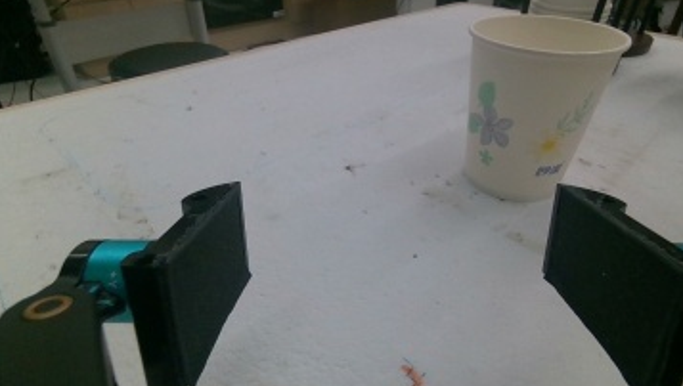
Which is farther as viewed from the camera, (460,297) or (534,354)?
(460,297)

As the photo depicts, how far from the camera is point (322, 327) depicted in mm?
154

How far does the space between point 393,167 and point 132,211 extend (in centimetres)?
14.6

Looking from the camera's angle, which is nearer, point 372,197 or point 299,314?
point 299,314

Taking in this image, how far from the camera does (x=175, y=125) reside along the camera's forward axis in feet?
1.015

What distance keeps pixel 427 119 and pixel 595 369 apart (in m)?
0.211

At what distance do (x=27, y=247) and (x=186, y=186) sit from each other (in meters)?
0.078

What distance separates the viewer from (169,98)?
1.170 ft

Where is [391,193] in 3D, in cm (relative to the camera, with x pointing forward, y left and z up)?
(22.8, -2.8, -0.1)

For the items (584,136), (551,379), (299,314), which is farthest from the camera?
(584,136)

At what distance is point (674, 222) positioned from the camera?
201 millimetres

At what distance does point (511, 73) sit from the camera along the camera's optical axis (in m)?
0.186

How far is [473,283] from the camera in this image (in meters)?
0.170

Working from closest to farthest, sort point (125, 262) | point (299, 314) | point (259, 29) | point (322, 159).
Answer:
point (125, 262), point (299, 314), point (322, 159), point (259, 29)

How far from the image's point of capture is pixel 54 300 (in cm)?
6.5

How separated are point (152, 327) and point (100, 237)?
15.8 cm

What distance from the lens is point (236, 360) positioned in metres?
0.143

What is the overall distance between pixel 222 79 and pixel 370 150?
0.196 metres

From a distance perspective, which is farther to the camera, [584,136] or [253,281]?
[584,136]

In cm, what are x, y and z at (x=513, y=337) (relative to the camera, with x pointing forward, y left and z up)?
(14.7, -6.3, -5.3)

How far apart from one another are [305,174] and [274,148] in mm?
41

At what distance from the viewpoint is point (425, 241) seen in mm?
194

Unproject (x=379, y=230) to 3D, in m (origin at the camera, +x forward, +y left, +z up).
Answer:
(0.202, -0.019, -0.018)
